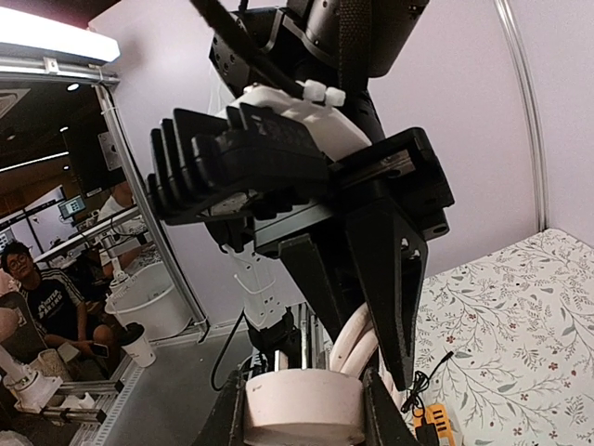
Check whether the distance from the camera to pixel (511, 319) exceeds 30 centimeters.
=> yes
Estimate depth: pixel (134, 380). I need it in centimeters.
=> 69.3
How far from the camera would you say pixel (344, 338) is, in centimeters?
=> 11.9
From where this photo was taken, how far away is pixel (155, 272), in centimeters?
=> 109.3
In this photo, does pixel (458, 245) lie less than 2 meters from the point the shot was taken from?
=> yes
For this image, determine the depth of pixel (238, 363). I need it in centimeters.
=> 66.5
